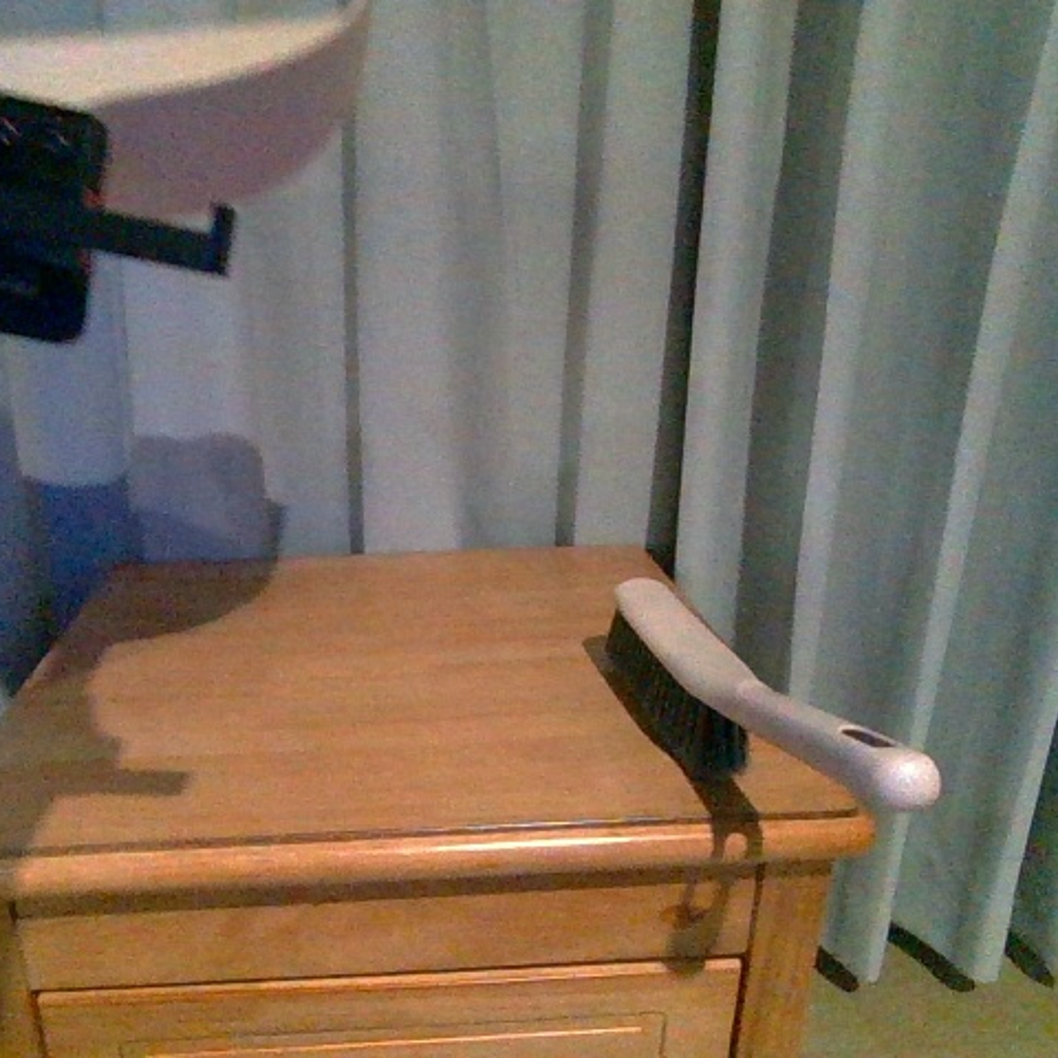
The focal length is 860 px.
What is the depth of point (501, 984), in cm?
45.6
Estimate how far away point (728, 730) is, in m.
0.456
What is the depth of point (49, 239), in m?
0.225
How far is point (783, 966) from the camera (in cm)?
48.4
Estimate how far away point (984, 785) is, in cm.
84.1
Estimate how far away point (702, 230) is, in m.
0.671
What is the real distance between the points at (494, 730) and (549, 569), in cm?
27.8
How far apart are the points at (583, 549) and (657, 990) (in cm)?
41.2
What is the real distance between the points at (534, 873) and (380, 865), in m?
0.081
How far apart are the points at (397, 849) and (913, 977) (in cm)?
82.6
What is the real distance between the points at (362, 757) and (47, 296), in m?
0.369
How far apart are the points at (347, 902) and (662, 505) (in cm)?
45.8
